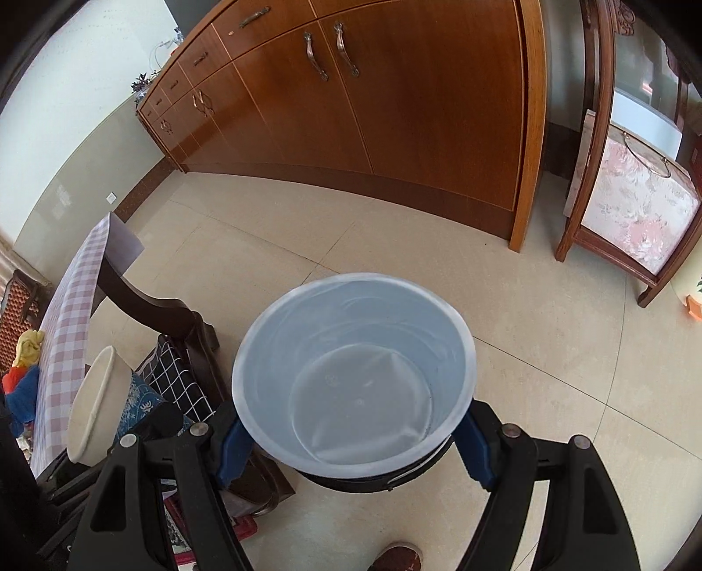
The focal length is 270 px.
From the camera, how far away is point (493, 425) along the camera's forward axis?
7.5 cm

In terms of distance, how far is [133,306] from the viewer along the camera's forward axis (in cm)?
44.8

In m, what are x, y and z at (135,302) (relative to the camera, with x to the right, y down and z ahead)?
(-0.483, 0.000, 0.451)

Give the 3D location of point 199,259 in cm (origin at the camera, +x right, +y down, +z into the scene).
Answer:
(-61.5, -17.2, 93.7)

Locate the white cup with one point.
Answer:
[99,408]

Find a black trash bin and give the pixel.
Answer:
(351, 481)

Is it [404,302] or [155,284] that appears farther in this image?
[155,284]

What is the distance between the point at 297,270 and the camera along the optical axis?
72.9 centimetres

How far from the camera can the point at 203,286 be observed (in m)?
0.837

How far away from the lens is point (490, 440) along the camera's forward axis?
69 millimetres

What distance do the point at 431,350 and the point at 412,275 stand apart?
52.3 centimetres

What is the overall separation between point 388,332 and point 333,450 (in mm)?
59

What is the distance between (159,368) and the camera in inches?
20.74

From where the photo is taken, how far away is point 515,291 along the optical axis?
51.9 cm

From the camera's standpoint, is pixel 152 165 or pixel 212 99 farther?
pixel 152 165

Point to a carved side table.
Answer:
(632, 197)

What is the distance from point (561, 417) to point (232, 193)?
1447mm

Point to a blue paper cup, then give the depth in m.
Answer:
(351, 374), 0.123 m

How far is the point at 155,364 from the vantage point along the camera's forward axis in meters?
0.546

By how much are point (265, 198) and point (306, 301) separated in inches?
40.37

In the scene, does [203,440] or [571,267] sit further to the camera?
[571,267]
